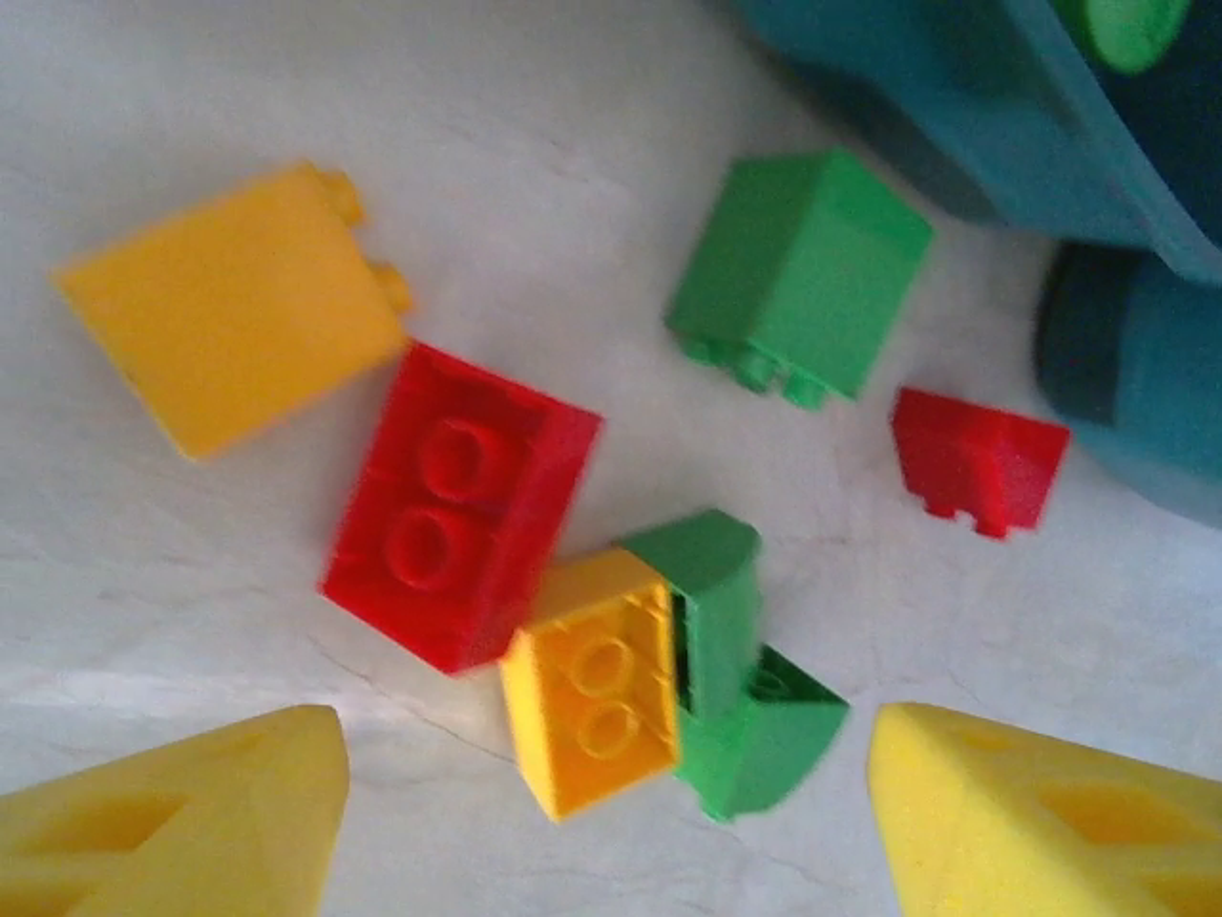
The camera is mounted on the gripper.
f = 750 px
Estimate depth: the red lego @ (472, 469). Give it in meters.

About 0.124 meters

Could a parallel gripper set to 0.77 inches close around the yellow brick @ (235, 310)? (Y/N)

N

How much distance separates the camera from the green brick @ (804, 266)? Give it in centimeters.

About 13.7 centimeters

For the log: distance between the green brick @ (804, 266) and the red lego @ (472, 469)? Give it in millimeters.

About 70 millimeters

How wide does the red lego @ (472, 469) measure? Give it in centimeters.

About 3.5 centimeters

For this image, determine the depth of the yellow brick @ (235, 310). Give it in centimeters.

About 10.9 centimeters

